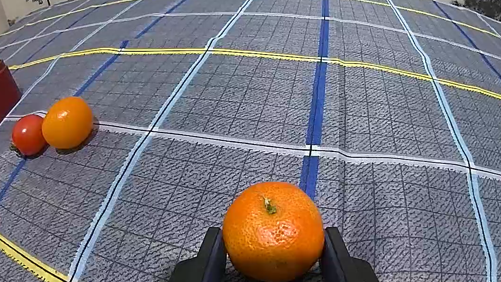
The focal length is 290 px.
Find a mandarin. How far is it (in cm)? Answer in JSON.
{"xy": [272, 230], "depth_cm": 9.6}
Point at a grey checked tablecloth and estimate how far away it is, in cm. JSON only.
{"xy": [366, 106], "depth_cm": 19.0}
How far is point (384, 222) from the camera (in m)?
0.130
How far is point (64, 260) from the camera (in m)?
0.115
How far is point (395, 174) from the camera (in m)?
0.150
